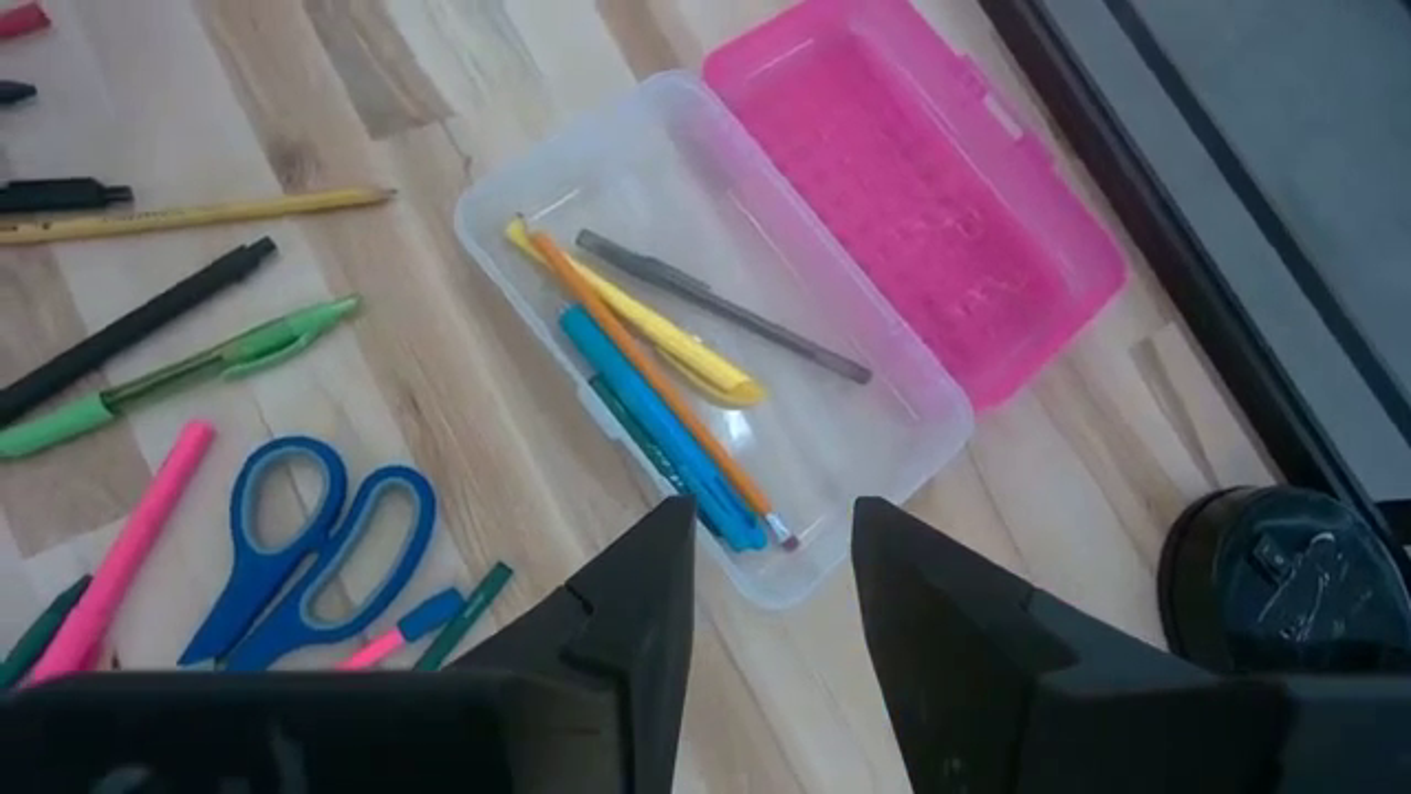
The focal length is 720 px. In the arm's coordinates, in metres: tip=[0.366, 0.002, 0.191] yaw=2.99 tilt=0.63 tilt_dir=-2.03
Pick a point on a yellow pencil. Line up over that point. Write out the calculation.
Yellow pencil: at (210, 215)
Where the gripper would land: (627, 558)
Error right in the picture ≈ -0.180 m
Error up in the picture ≈ 0.139 m
Picture right, in the arm's axes = (cos(yaw), sin(yaw)) = (cos(2.99), sin(2.99)) = (-0.989, 0.151)
Picture up, in the arm's axes = (-sin(yaw), cos(yaw)) = (-0.151, -0.989)
Move = error right * picture right + error up * picture up = -0.180 * (-0.989, 0.151) + 0.139 * (-0.151, -0.989) = (0.157, -0.165) m
Goal = tip + move = (0.366, 0.002) + (0.157, -0.165) = (0.523, -0.163) m
Length of the move = sqrt(0.157^2 + (-0.165)^2) = 0.228 m
Lined up before moving (within 0.02 m)? 0.228 >= 0.02, so no
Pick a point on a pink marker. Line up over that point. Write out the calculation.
Pink marker: at (133, 541)
Where the gripper would land: (627, 558)
Error right in the picture ≈ -0.183 m
Error up in the picture ≈ 0.004 m
Picture right, in the arm's axes = (cos(yaw), sin(yaw)) = (cos(2.99), sin(2.99)) = (-0.989, 0.151)
Picture up, in the arm's axes = (-sin(yaw), cos(yaw)) = (-0.151, -0.989)
Move = error right * picture right + error up * picture up = -0.183 * (-0.989, 0.151) + 0.004 * (-0.151, -0.989) = (0.180, -0.032) m
Goal = tip + move = (0.366, 0.002) + (0.180, -0.032) = (0.546, -0.030) m
Length of the move = sqrt(0.180^2 + (-0.032)^2) = 0.183 m
Lined up before moving (within 0.02 m)? 0.183 >= 0.02, so no
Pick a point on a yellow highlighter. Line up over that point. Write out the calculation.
Yellow highlighter: at (688, 353)
Where the gripper would land: (627, 558)
Error right in the picture ≈ 0.024 m
Error up in the picture ≈ 0.089 m
Picture right, in the arm's axes = (cos(yaw), sin(yaw)) = (cos(2.99), sin(2.99)) = (-0.989, 0.151)
Picture up, in the arm's axes = (-sin(yaw), cos(yaw)) = (-0.151, -0.989)
Move = error right * picture right + error up * picture up = 0.024 * (-0.989, 0.151) + 0.089 * (-0.151, -0.989) = (-0.037, -0.084) m
Goal = tip + move = (0.366, 0.002) + (-0.037, -0.084) = (0.329, -0.082) m
Length of the move = sqrt((-0.037)^2 + (-0.084)^2) = 0.092 m
Lined up before moving (within 0.02 m)? 0.092 >= 0.02, so no
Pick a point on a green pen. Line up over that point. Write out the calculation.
Green pen: at (190, 369)
Where the gripper would land: (627, 558)
Error right in the picture ≈ -0.176 m
Error up in the picture ≈ 0.071 m
Picture right, in the arm's axes = (cos(yaw), sin(yaw)) = (cos(2.99), sin(2.99)) = (-0.989, 0.151)
Picture up, in the arm's axes = (-sin(yaw), cos(yaw)) = (-0.151, -0.989)
Move = error right * picture right + error up * picture up = -0.176 * (-0.989, 0.151) + 0.071 * (-0.151, -0.989) = (0.163, -0.097) m
Goal = tip + move = (0.366, 0.002) + (0.163, -0.097) = (0.529, -0.095) m
Length of the move = sqrt(0.163^2 + (-0.097)^2) = 0.190 m
Lined up before moving (within 0.02 m)? 0.190 >= 0.02, so no
